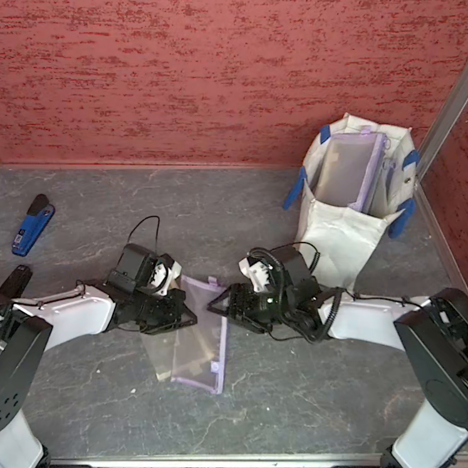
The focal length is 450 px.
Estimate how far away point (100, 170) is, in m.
1.22
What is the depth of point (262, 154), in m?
1.23
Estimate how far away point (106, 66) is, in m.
1.02
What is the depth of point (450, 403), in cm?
48.7
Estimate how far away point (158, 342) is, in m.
0.92
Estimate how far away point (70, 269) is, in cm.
102.3
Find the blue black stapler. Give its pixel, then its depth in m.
(41, 211), 1.119 m
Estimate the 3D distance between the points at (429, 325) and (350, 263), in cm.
44.0
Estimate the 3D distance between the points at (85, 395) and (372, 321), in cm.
54.4
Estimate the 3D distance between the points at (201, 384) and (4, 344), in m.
0.44
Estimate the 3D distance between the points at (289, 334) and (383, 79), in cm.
61.9
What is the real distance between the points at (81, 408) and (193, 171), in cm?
65.7
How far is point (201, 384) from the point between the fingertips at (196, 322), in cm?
11.6
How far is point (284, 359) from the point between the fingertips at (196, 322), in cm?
19.2
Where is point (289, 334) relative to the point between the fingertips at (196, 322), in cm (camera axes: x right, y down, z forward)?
19.4, 3.5, 4.2
